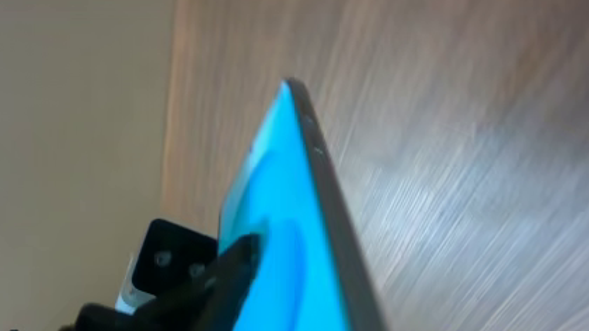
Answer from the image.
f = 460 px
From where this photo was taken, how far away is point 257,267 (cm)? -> 12.9 cm
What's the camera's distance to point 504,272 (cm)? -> 37.9 cm
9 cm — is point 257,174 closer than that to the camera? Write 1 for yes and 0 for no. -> 0
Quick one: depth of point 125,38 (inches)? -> 20.8 in
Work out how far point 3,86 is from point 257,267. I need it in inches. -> 17.5 in
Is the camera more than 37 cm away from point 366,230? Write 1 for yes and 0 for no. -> 1
